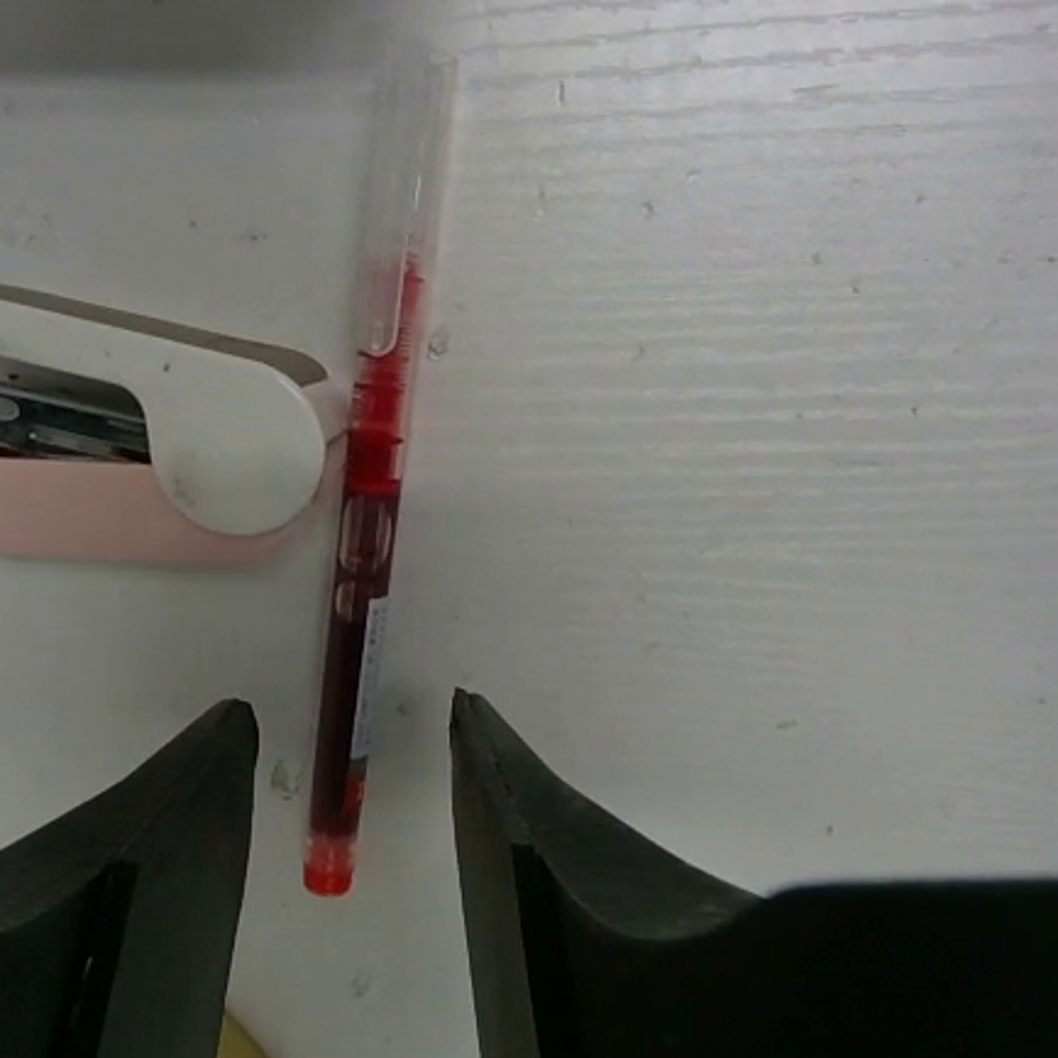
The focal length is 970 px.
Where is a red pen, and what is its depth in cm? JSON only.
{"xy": [416, 91], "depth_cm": 14.8}
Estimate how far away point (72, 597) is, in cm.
17.6
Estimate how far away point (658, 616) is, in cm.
16.5
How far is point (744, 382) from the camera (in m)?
0.15
